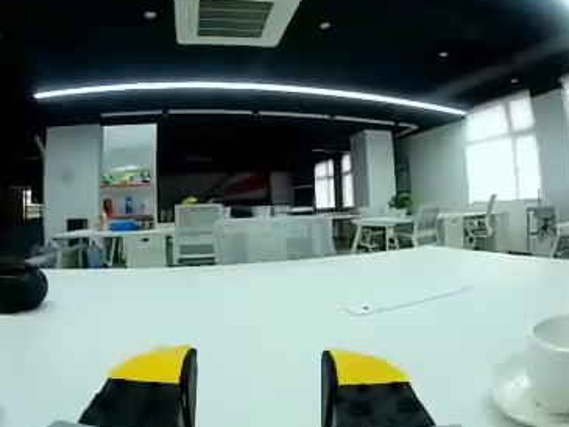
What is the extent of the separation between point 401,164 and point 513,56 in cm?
384.2

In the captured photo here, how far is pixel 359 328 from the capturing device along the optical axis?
0.474 metres

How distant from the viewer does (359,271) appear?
0.901m

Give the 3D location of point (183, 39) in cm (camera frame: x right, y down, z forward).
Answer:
(-88.0, -156.2, 255.7)

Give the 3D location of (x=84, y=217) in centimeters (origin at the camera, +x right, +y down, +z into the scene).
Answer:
(-320.0, 8.7, 461.5)

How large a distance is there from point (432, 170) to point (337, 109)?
2384 millimetres

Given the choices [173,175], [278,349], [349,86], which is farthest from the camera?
[173,175]

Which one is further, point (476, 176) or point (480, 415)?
point (476, 176)

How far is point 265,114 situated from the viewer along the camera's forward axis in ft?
17.470

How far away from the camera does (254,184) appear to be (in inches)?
213.90

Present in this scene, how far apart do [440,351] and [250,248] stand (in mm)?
892

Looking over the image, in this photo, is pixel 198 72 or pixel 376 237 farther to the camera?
pixel 376 237

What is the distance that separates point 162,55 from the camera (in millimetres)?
2956

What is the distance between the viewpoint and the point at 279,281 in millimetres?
832

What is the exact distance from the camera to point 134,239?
112.30 inches

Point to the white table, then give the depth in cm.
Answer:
(272,315), 55.3 cm

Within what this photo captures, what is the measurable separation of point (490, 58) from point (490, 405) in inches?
166.58

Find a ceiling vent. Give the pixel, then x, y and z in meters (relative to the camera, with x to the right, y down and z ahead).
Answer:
(237,13), at (-0.336, -1.581, 2.238)

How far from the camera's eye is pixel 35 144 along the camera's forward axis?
4.284 m
